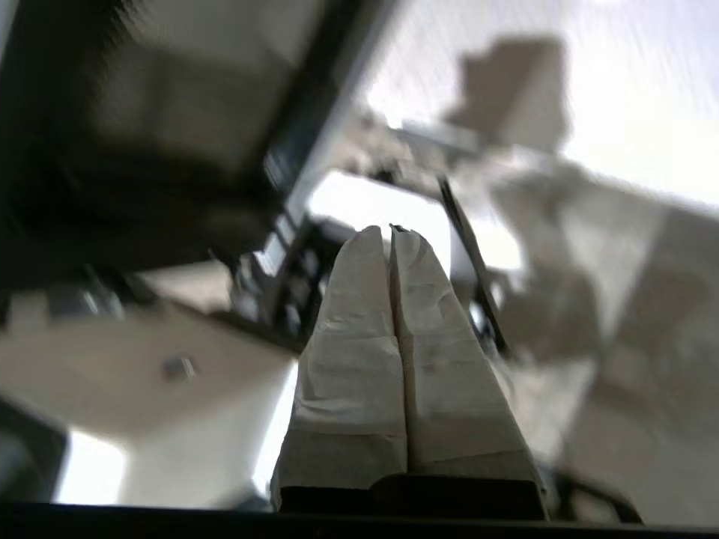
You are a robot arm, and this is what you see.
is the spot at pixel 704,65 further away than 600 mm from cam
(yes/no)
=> No
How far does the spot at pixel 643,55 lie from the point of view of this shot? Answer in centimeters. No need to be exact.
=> 32 cm
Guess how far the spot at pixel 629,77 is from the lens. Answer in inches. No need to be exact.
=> 13 in
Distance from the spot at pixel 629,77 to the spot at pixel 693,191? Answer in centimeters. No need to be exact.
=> 9 cm
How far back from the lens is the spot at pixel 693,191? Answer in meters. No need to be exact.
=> 0.33 m
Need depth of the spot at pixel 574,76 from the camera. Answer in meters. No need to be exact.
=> 0.33 m
